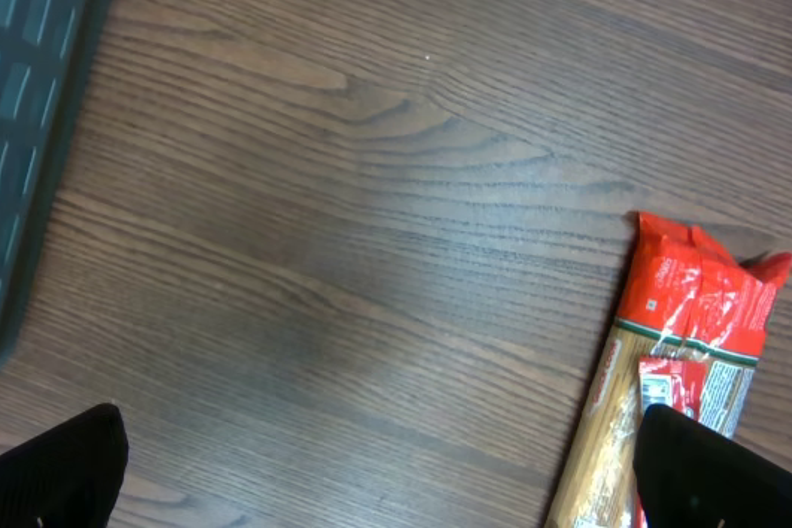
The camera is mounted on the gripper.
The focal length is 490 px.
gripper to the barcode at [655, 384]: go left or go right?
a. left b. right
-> b
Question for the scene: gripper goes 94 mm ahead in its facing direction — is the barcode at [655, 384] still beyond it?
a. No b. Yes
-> b
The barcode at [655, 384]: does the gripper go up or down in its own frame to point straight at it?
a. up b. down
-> b
